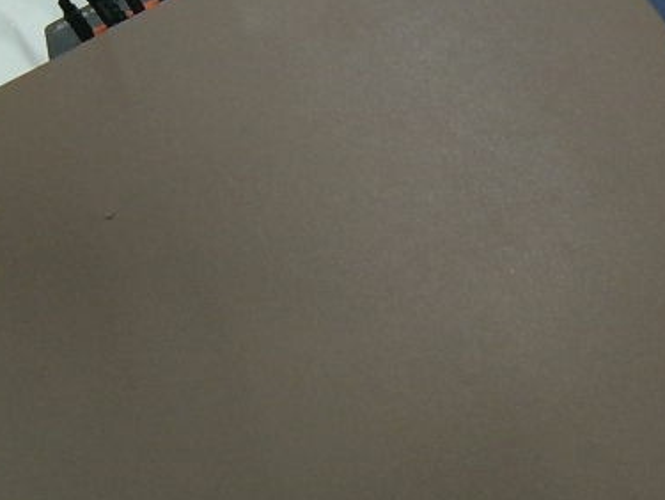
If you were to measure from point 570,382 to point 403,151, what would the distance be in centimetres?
10.1

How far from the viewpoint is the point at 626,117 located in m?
0.28

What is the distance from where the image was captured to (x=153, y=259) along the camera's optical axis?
0.987ft

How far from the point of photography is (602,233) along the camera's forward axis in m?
0.27

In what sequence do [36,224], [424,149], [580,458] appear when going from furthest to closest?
[36,224]
[424,149]
[580,458]

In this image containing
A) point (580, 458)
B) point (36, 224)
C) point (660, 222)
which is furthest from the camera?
point (36, 224)

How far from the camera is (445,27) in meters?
0.31

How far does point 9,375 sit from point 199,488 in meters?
0.08

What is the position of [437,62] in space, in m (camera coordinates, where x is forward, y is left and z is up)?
(0.306, -0.039, 0.070)

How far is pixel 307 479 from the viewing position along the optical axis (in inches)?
10.10

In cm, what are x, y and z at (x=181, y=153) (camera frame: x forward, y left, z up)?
(31.6, 5.6, 3.6)

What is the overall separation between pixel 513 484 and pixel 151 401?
0.12 meters

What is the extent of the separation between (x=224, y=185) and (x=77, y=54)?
0.304 ft

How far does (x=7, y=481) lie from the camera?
0.28 m

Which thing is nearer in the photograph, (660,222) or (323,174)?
(660,222)

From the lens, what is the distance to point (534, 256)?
268 mm

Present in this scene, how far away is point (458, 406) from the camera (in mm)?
255

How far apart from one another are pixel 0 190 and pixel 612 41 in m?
0.24

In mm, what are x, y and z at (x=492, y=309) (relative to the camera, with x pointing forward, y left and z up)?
(265, -52, -19)

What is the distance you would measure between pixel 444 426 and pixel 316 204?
0.302 ft

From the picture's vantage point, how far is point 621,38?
293 millimetres

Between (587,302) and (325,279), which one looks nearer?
(587,302)

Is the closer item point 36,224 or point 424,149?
point 424,149
